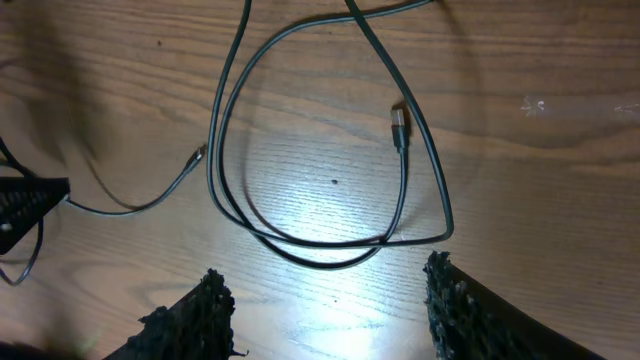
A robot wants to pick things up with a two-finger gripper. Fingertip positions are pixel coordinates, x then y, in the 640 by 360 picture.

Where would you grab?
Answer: [[382, 151], [423, 140]]

